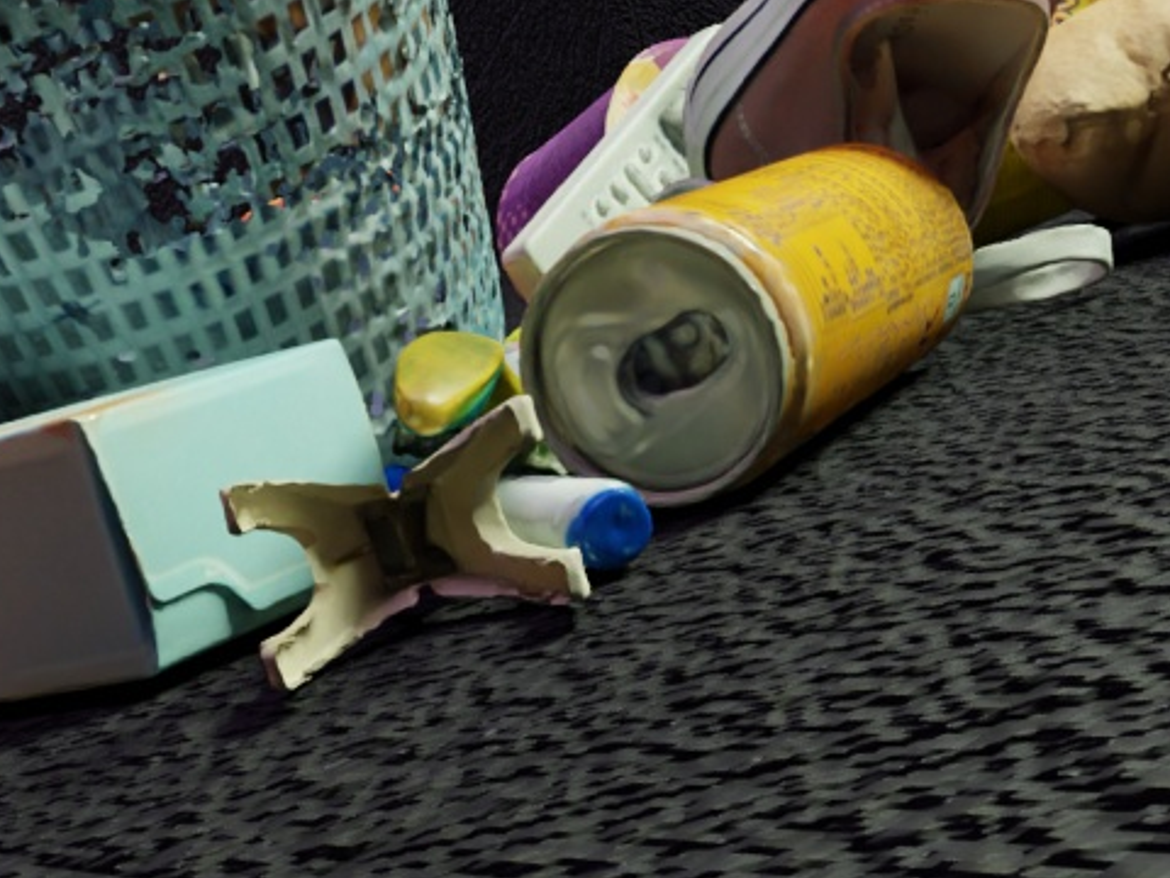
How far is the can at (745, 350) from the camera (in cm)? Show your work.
Opposite edges: (553, 450), (931, 175)
Actual span: about 10.1 cm
Span in pixels = sqrt((931 - 553)^2 + (450 - 175)^2) = 467 px
Focal length: about 2240 px
Distance = focal length * actual span / span in pixels = 2240 * 10.1 / 467 = 48.4 cm
